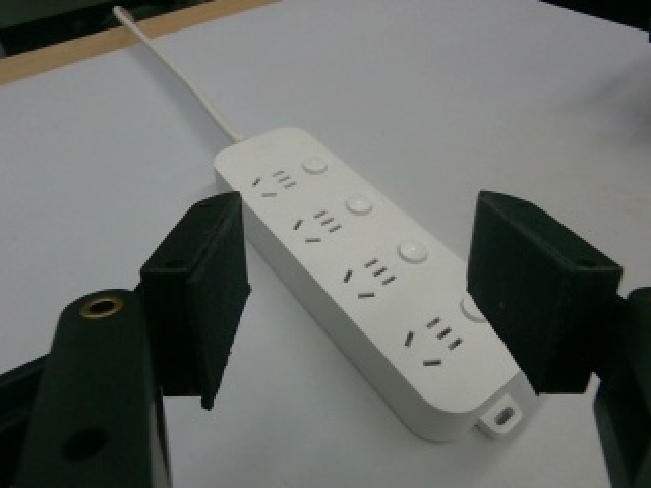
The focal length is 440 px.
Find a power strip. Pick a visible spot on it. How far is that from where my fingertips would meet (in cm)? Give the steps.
Where the fingertips would meet: pixel (367, 252), depth ≈ 11.2 cm
Power strip: pixel (371, 273), depth ≈ 21.4 cm
Ahead = object depth - fingertip depth = 21.4 - 11.2 = 10.2 cm
Right of the fingertips ≈ 1.1 cm
Down from the fingertips ≈ 1.2 cm
Distance = √(ahead² + right² + down²) = √(10.2² + 1.1² + 1.2²) = 10.3 cm
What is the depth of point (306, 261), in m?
0.218
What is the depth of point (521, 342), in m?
0.090
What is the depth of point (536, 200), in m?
0.300
